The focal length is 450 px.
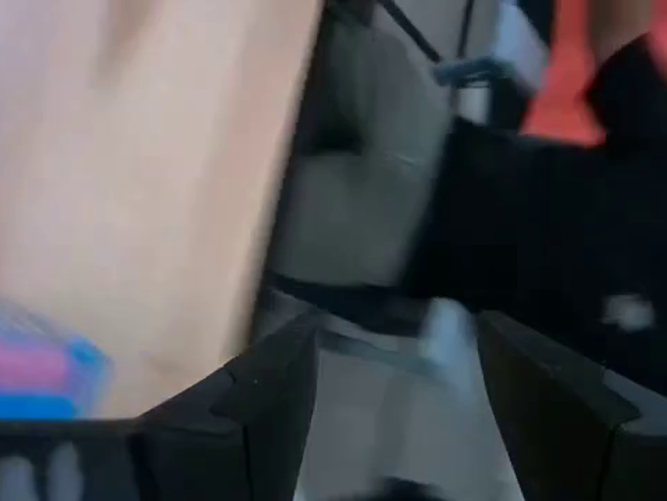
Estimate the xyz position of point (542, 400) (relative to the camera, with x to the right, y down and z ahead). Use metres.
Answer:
(0.036, 0.025, 0.074)

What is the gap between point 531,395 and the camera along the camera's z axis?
0.077 m

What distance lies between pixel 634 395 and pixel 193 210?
26.8 centimetres

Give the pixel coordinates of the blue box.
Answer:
(0, 365)

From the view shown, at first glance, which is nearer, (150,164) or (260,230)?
(150,164)

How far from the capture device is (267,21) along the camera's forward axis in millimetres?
330

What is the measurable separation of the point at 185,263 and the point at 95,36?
133 mm

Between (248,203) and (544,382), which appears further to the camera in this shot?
(248,203)

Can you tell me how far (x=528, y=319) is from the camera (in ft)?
1.833

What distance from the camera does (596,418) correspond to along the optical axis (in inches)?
2.34

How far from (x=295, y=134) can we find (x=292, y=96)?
28 mm

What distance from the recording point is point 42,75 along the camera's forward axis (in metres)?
0.230

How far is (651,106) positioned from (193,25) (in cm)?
50.7

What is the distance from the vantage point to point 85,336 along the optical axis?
247mm

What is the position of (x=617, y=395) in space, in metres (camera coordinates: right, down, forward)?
(0.042, 0.021, 0.063)

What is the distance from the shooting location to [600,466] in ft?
0.193

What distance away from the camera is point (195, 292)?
0.293 m

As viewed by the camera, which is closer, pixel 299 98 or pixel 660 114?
pixel 299 98
